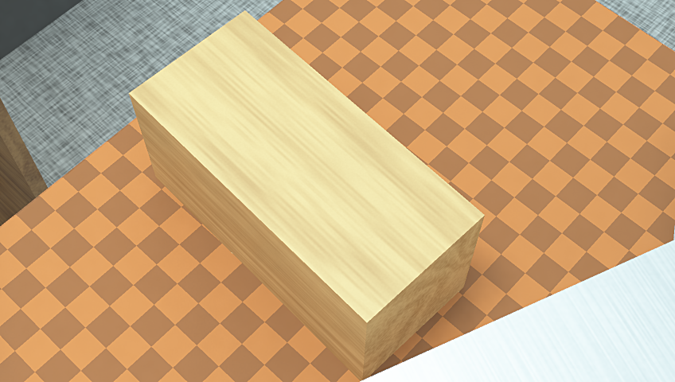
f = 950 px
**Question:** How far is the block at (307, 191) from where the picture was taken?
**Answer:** The depth is 33.9cm.

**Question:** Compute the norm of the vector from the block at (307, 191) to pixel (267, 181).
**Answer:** It's about 1.5cm.

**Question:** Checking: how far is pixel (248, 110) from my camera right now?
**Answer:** Pixel (248, 110) sits about 35.6cm away.

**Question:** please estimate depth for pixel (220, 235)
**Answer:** It's about 39.1cm away.

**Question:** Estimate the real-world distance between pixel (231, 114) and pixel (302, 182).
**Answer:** About 4.0cm, straight-line.

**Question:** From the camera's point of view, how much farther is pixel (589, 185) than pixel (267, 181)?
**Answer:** Pixel (589, 185) is 7.2cm farther back.

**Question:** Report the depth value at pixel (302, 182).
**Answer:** I'd estimate 34.1cm.

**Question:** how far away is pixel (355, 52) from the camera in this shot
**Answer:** The camera is 44.8cm from pixel (355, 52).

